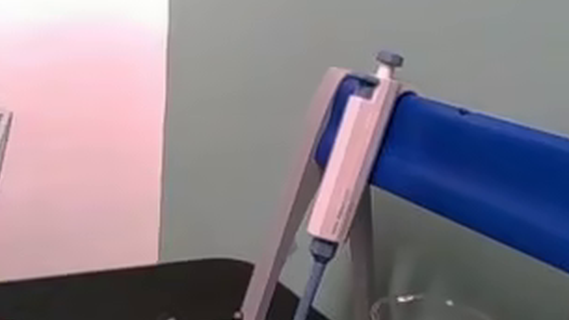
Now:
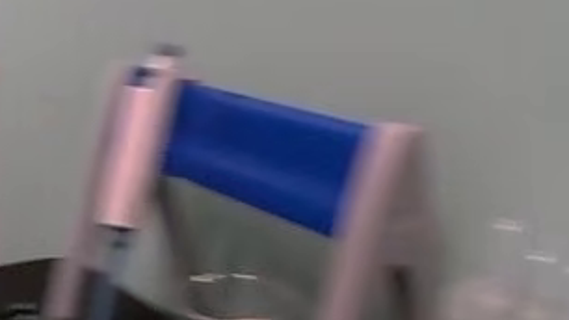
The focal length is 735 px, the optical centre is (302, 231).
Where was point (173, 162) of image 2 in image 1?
[383, 177]
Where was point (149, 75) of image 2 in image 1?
[371, 85]
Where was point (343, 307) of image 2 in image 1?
out of view
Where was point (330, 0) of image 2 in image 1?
[567, 15]
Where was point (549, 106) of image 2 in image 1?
out of view
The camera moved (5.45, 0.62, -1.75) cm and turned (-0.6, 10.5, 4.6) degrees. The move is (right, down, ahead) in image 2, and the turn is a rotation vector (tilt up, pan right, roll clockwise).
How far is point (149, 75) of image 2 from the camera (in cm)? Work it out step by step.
Match in image 1: (371, 85)
Lens distortion: small
Corrected for the turn = (371, 85) rotated by (0.6, -10.5, -4.6) degrees = (224, 77)
Shift in x = 224 - 149 = 75 px
Pixels from centre = 224 - 302 = -78 px
Depth = (focal length * move right - pixels from centre * move ahead) / shift = (735 * 5.45 - (-78) * (-1.75)) / 75 = (4005.75 - 136.5) / 75 = 3869.25 / 75 = 51.6 cm
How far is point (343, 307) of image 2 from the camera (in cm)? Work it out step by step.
Match in image 1: out of view, so can't triangulate
Estimated depth ≈ 41.0 cm
